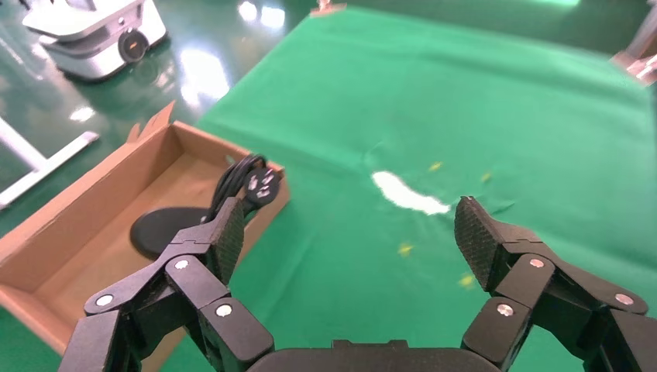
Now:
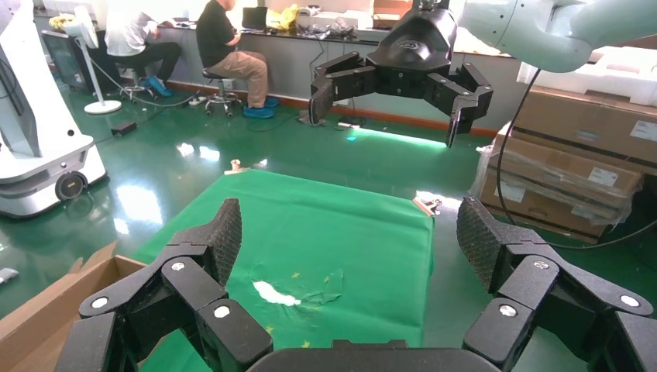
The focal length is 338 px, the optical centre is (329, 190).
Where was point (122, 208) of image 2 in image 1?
[187, 73]
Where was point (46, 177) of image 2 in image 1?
[106, 34]
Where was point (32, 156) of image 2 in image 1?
[87, 10]
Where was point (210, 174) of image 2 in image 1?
[277, 34]
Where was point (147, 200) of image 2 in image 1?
[211, 66]
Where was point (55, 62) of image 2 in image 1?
out of view
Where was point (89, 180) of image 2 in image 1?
[150, 41]
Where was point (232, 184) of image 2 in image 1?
[321, 29]
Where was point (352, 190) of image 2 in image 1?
[507, 40]
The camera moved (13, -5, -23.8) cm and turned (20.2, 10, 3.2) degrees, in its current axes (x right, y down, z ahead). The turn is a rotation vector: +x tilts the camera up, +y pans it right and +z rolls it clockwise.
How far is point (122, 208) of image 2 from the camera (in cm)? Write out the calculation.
Match in image 1: (187, 73)
Lens distortion: small
With the camera's turn undone = (187, 73) rotated by (-20.2, -10, -3.2) degrees = (118, 202)
Parallax in y = 202 - 208 = -6 px, too small to triangulate
Estimated depth ≈ 211.6 cm
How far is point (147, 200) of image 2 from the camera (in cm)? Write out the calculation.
Match in image 1: (211, 66)
Lens distortion: small
With the camera's turn undone = (211, 66) rotated by (-20.2, -10, -3.2) degrees = (146, 194)
Parallax in y = 194 - 200 = -6 px, too small to triangulate
Estimated depth ≈ 220.1 cm
